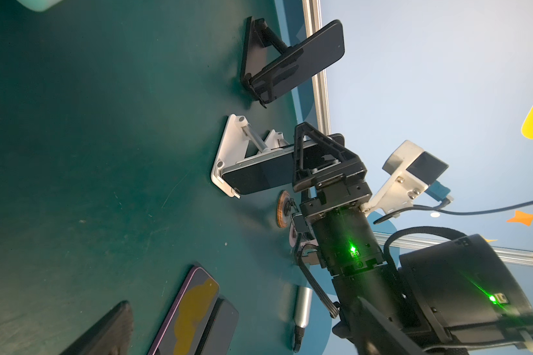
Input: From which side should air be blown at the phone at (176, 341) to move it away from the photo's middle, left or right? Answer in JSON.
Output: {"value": "right"}
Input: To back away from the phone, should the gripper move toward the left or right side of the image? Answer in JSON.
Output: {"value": "right"}
